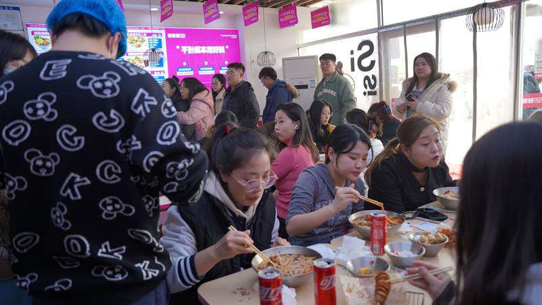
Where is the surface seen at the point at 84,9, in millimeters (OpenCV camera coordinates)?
(-527, -405, 1021)

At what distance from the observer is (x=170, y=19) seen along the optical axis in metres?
7.78

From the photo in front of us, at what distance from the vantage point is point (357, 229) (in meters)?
1.85

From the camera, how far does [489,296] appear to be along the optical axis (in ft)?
2.56

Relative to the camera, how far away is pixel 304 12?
347 inches

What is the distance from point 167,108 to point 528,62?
5697mm

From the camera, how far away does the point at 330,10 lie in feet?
27.3

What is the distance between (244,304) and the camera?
1290 millimetres

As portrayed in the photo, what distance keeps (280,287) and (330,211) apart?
828 millimetres

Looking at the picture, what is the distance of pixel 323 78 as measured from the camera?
6531 mm

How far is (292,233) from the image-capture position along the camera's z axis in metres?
2.02

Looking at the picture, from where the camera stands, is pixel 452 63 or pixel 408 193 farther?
pixel 452 63

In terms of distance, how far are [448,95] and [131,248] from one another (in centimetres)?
430

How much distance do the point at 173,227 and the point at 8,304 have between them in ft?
2.43

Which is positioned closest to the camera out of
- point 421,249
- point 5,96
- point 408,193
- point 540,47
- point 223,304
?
point 5,96

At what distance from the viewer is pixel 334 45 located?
27.7 feet

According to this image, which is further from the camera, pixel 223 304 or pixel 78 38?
pixel 223 304

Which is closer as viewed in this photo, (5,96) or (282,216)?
(5,96)

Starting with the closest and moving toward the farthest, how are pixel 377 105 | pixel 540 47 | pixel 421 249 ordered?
pixel 421 249
pixel 377 105
pixel 540 47

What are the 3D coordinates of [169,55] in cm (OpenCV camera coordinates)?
(-218, -209, 777)

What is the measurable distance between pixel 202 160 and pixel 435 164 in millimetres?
1910

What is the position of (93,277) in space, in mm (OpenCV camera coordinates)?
(-483, 341, 985)

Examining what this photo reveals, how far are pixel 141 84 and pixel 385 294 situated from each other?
98cm
